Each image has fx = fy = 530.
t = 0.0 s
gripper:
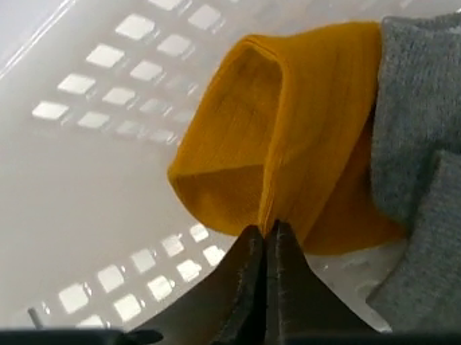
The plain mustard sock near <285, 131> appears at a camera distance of 13.1 cm.
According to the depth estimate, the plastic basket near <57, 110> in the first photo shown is 13.2 cm from the camera.
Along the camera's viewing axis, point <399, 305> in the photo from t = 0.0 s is 16.4 cm out.
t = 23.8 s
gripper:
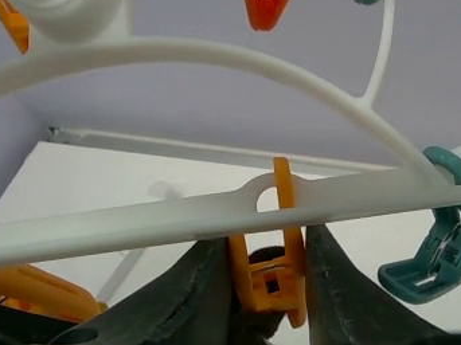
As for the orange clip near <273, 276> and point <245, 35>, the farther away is point <245, 35>.
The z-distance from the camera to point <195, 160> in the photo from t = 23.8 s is 68.9 cm.
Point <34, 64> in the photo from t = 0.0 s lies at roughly 11.8 cm from the camera.
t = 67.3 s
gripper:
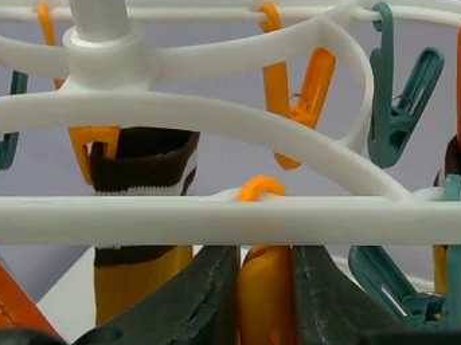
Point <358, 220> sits 11.4 cm from the camera.
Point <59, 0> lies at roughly 20.7 cm from the camera.
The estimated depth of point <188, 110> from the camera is 15.2 cm.
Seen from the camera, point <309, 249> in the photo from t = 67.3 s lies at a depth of 11.7 cm.
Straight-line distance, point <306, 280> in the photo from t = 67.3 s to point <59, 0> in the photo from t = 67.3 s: 15.8 cm.
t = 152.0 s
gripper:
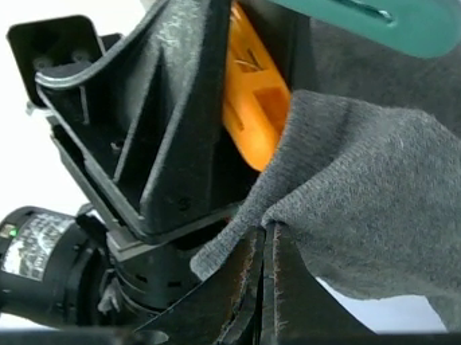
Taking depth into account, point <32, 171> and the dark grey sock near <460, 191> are 72.5 cm apart.
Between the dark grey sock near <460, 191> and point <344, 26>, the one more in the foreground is point <344, 26>.
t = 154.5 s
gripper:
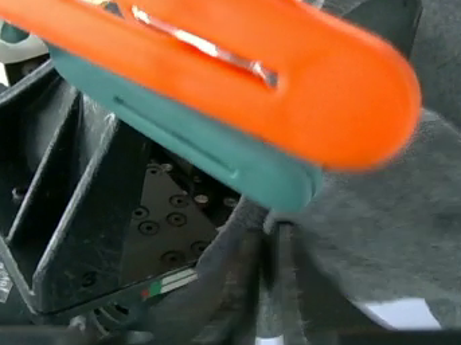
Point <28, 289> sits 14.1 cm from the camera.
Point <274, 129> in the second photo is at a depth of 63.0 cm.
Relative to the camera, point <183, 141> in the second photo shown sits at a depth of 72.5 cm.
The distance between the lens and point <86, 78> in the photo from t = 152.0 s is 19.9 cm.
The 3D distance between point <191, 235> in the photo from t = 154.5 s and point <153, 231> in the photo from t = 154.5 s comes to 1.3 cm.
